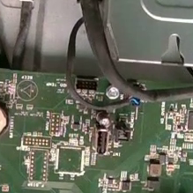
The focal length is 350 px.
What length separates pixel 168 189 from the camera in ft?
0.71

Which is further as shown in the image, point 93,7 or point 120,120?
point 120,120

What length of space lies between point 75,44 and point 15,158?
0.08 meters

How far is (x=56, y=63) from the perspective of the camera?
0.22 metres

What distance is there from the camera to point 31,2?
0.21 meters

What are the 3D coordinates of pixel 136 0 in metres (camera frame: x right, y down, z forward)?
(0.014, -0.034, 0.122)

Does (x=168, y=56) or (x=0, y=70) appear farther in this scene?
(x=0, y=70)

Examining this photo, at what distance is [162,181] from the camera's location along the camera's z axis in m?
0.22

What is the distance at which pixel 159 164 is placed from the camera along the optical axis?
212mm

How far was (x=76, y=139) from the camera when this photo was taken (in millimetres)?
208

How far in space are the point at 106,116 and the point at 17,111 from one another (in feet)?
0.17

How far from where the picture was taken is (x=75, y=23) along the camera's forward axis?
215 millimetres

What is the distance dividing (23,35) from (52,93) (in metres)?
0.04

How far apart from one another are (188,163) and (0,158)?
0.366ft

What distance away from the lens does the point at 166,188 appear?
21.6cm

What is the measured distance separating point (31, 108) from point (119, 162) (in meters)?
0.06

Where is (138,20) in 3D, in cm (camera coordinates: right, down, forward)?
(1.5, -2.7, 12.3)

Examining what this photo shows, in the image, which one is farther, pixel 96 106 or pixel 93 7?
pixel 96 106

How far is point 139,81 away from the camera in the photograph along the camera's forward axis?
212 millimetres

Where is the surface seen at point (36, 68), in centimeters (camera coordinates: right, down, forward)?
(-3.8, -1.8, 21.6)

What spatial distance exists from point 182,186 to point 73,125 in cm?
7.5
